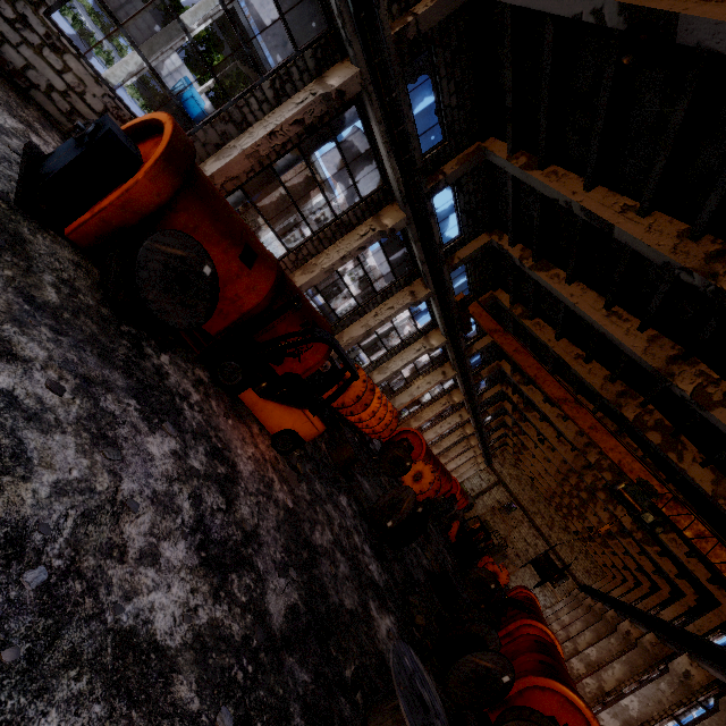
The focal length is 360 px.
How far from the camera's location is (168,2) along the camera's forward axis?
735 centimetres

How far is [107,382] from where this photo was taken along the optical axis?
446 centimetres

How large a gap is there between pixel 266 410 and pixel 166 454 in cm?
281

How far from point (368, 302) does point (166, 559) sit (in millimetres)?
13750

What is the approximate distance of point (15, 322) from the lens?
12.5 ft

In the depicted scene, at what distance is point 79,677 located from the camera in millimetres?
2662

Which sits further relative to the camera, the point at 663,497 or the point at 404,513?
the point at 663,497

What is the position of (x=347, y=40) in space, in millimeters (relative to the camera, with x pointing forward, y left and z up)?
(8477, 358, 7536)

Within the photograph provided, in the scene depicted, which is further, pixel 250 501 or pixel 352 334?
pixel 352 334

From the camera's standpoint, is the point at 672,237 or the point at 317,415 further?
the point at 672,237

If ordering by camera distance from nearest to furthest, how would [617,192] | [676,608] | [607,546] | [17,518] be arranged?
[17,518] → [617,192] → [676,608] → [607,546]

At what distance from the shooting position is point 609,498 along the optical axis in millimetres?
25422

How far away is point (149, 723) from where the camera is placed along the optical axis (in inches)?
111

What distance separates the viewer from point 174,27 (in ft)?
44.9

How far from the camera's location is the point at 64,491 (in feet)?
10.4

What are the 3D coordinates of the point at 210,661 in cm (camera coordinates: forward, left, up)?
(355, 149, -292)

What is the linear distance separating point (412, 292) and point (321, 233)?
5.52 m

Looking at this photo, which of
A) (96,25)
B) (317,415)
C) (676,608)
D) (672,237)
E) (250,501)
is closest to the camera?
(250,501)

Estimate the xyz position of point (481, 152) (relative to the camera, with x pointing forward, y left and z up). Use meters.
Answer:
(12.80, -4.18, 7.42)

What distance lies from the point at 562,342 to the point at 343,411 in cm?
1141

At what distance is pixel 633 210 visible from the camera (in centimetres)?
973

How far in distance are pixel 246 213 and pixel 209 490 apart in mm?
35895

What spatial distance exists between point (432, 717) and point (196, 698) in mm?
3601
